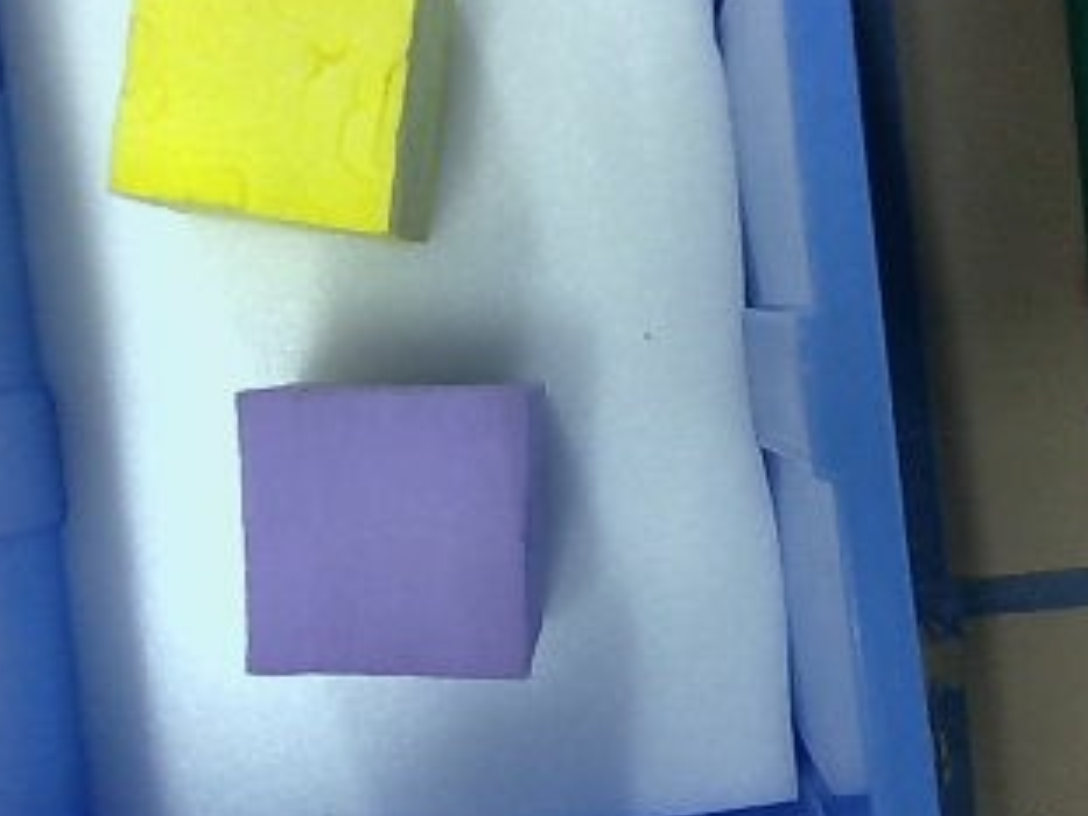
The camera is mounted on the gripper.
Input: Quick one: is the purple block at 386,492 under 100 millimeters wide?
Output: Yes
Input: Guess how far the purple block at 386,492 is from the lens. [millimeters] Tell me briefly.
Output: About 330 millimeters.
